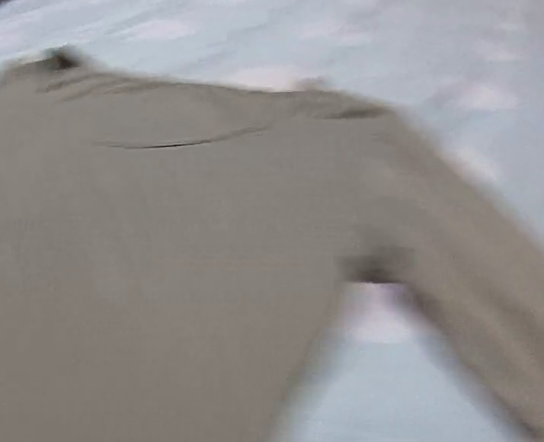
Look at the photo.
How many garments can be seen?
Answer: Just one.
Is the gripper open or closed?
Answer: The gripper isn't visible in the photo, so its state can't be told.
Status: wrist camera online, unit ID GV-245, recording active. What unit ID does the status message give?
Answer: GV-245
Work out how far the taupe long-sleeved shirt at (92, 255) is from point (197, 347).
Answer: I get 7.8 cm.
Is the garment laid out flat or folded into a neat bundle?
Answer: It is laid out mostly flat, with a sleeve spread out to the side.
